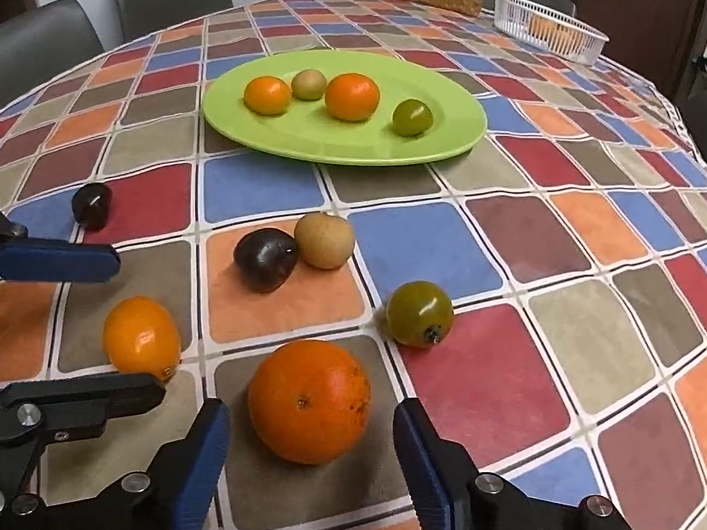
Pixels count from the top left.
- Compared with the green fruit at 418,313, is the white basket at 532,23 further right or left in the photo?
- Right
- Which way in the image, up or down, should the robot move the lime-green plate at 307,134 to put it at the tan round fruit at 325,238?
- Down
- Imagine someone sliding the white basket at 532,23 over to the small orange at 139,334. Right or left, in the image?
- Left
- Where the small orange at 139,334 currently is, that's where the lime-green plate at 307,134 should go; what's the move in the camera's left/right, up/down and forward/back directions?
- 6.0 centimeters left, 12.9 centimeters down, 12.5 centimeters back
